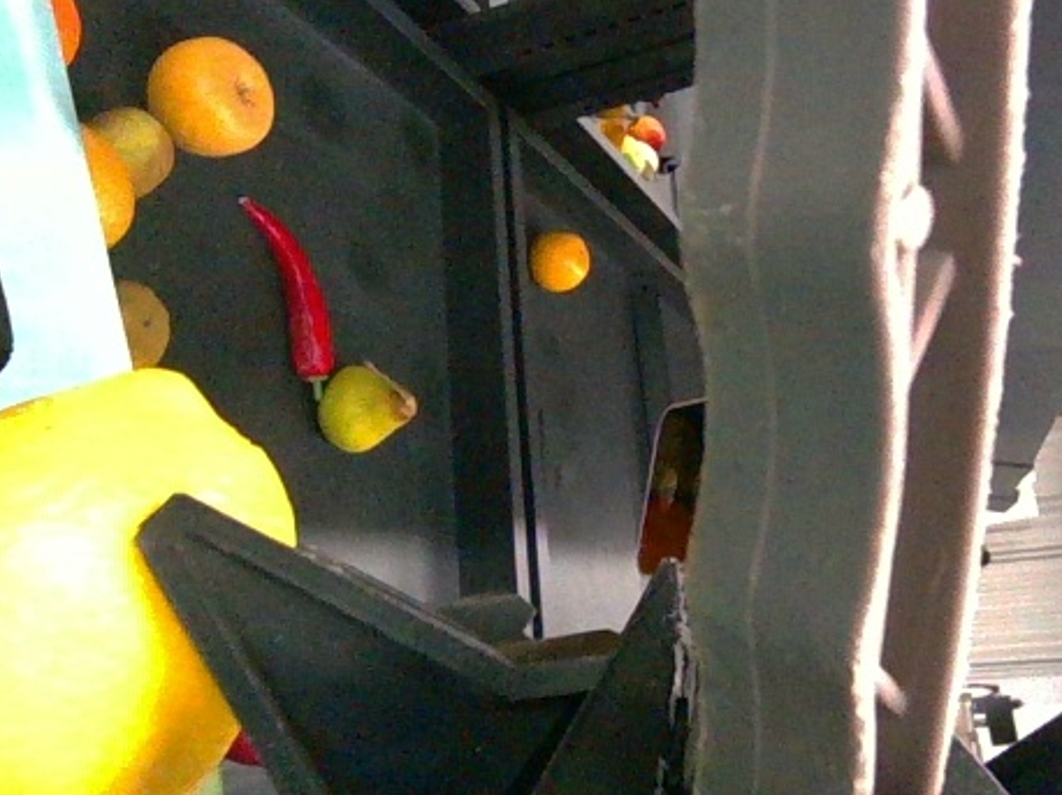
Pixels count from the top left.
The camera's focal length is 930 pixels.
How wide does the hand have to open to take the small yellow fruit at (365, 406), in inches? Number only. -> 2.7
